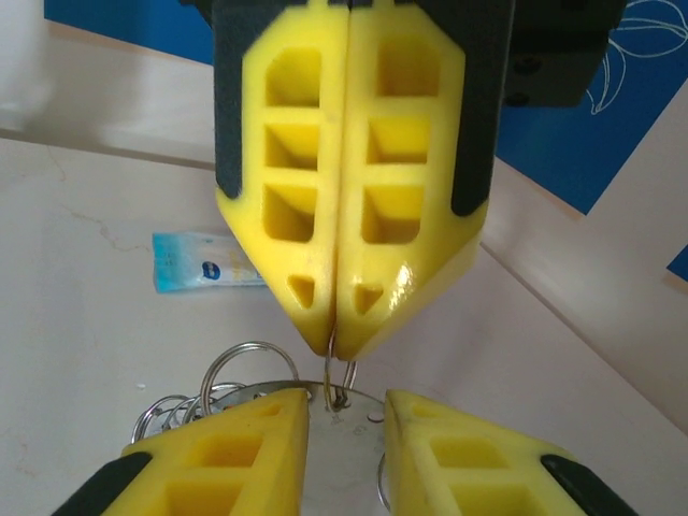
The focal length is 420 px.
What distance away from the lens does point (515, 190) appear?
2.322ft

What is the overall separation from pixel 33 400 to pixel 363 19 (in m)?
0.29

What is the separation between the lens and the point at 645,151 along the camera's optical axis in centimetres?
54.5

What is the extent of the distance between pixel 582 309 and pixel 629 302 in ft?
0.21

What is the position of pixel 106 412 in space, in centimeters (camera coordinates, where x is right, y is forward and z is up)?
(-14.4, 25.7, -9.5)

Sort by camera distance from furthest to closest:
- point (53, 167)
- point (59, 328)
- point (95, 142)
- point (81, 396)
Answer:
point (95, 142) → point (53, 167) → point (59, 328) → point (81, 396)

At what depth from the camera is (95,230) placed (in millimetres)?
394

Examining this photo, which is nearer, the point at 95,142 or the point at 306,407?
the point at 306,407

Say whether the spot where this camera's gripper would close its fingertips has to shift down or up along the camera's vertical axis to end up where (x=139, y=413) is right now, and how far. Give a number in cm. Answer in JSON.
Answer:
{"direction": "down", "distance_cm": 6.4}

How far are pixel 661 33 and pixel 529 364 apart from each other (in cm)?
45.9

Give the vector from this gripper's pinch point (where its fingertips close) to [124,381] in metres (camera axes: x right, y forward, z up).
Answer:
(-0.146, 0.184, -0.048)

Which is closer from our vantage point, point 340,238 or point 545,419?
point 340,238

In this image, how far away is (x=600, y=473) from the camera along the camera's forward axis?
36.5 cm

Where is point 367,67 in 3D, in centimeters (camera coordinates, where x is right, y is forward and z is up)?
(0.4, 6.7, 3.0)

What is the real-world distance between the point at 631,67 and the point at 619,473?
0.51m

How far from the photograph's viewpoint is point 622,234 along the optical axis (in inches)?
22.15

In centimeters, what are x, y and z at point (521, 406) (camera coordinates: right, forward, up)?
(17.2, 40.2, -14.3)

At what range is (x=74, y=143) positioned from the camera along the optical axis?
1.785 ft

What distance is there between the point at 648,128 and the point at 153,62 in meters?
0.64

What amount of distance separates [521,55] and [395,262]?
66mm

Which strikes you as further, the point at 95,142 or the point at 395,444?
the point at 95,142

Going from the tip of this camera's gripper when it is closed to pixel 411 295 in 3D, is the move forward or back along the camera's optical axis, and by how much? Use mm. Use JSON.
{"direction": "back", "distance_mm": 21}

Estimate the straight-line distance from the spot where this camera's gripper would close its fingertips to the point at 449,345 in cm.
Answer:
37.3

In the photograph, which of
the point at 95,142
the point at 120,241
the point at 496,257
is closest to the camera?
the point at 120,241

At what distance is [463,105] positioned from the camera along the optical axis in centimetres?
6.5

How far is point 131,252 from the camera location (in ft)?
1.27

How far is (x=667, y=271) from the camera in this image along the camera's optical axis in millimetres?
518
